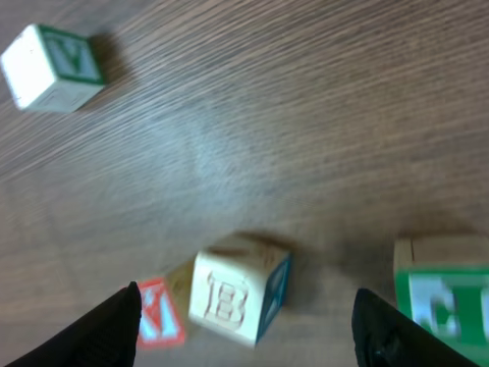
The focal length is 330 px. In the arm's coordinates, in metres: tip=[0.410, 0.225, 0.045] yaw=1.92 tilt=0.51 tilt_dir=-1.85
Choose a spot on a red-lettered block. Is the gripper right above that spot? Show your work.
Red-lettered block: pixel (164, 326)
Going straight down, the gripper lands at: (286, 260)
Gap right in the picture ≈ -0.049 m
Gap up in the picture ≈ -0.033 m
Picture right, in the arm's axes = (cos(yaw), sin(yaw)) = (cos(1.92), sin(1.92)) = (-0.342, 0.940)
Picture up, in the arm's axes = (-sin(yaw), cos(yaw)) = (-0.940, -0.342)
Move = gap right × picture right + gap up × picture up = -0.049 × (-0.342, 0.940) + (-0.033) × (-0.940, -0.342) = (0.048, -0.035) m
Target = tip + move = (0.410, 0.225) + (0.048, -0.035) = (0.458, 0.190) m
Length of the move = √(0.048² + (-0.035)²) = 0.059 m
Lined up (within 0.02 m)? 0.059 ≥ 0.02, so no
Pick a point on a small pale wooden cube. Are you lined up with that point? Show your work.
Small pale wooden cube: pixel (49, 66)
Going straight down, the gripper lands at: (286, 260)
Gap right in the picture ≈ -0.110 m
Gap up in the picture ≈ 0.078 m
Picture right, in the arm's axes = (cos(yaw), sin(yaw)) = (cos(1.92), sin(1.92)) = (-0.342, 0.940)
Picture up, in the arm's axes = (-sin(yaw), cos(yaw)) = (-0.940, -0.342)
Move = gap right × picture right + gap up × picture up = -0.110 × (-0.342, 0.940) + 0.078 × (-0.940, -0.342) = (-0.036, -0.130) m
Target = tip + move = (0.410, 0.225) + (-0.036, -0.130) = (0.374, 0.095) m
Length of the move = √((-0.036)² + (-0.130)²) = 0.135 m
Lined up (within 0.02 m)? 0.135 ≥ 0.02, so no
